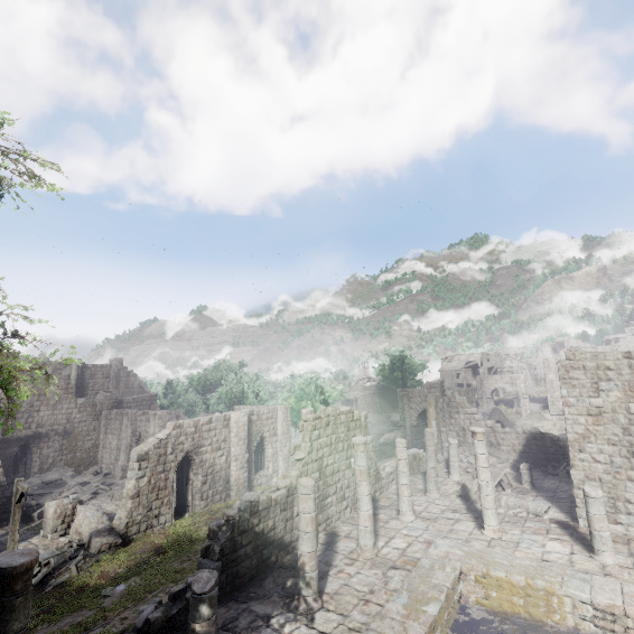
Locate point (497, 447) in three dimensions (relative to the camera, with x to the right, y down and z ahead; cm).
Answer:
(1271, 917, 2503)

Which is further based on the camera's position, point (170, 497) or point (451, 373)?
point (451, 373)

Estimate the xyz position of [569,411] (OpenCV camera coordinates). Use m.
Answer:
(10.46, 3.94, 14.64)

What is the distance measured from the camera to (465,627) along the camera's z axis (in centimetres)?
973

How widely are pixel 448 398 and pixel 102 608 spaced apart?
22972mm

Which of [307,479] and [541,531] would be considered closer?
[307,479]

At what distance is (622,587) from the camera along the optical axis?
9.87 metres

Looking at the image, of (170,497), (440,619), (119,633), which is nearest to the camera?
(440,619)

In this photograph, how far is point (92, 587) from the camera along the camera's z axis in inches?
635

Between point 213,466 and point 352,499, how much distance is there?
1209 cm

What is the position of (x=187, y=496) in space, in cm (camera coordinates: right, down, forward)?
(-845, 1185, 2429)

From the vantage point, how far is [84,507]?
72.3ft

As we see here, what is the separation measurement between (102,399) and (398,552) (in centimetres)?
3592

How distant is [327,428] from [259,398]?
25.1 meters

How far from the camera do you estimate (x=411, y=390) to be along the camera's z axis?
129 feet

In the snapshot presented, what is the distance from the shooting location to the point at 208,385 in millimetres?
50729

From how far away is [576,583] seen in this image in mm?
10143

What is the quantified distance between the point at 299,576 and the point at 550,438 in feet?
66.3

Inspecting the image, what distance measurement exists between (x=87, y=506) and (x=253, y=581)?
1576 cm

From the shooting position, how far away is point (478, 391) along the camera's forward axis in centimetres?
6342

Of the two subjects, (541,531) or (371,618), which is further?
(541,531)

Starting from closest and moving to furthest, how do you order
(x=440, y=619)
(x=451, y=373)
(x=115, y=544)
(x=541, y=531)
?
(x=440, y=619) → (x=541, y=531) → (x=115, y=544) → (x=451, y=373)

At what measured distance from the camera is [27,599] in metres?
5.76
